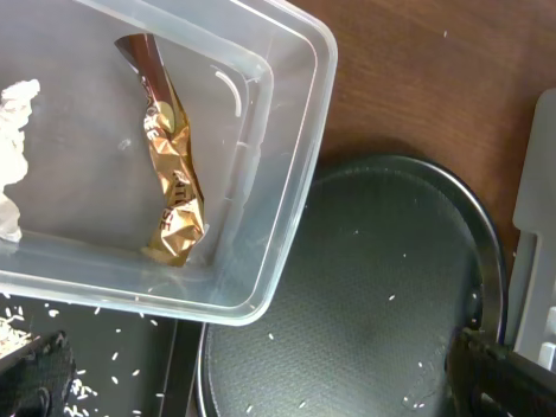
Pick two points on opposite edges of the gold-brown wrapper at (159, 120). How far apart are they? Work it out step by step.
Physical span ≈ 15.9 cm
Endpoints: (149, 33), (178, 266)
Apparent span = sqrt((178 - 149)^2 + (266 - 33)^2) = 235 px
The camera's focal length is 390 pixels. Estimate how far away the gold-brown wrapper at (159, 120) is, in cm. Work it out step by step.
Depth = focal length * physical span / apparent span = 390 * 15.9 / 235 = 26.4 cm
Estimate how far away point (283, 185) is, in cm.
23.6
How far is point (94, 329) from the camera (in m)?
0.290
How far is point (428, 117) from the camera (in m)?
0.399
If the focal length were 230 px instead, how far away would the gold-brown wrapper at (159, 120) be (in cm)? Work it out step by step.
Depth = focal length * physical span / apparent span = 230 * 15.9 / 235 = 15.6 cm
